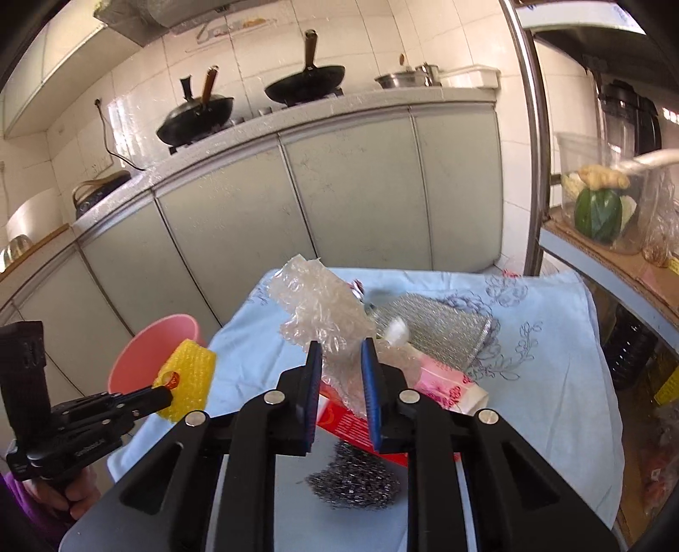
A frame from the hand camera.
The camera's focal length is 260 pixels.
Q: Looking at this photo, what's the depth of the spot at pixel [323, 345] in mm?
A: 124mm
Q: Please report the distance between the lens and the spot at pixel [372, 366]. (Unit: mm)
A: 95mm
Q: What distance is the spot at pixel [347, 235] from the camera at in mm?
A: 797mm
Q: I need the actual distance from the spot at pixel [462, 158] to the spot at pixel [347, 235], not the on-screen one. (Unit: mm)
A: 485mm
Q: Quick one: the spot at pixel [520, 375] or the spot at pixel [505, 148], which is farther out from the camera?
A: The spot at pixel [505, 148]
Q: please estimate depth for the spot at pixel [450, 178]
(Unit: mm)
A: 783mm
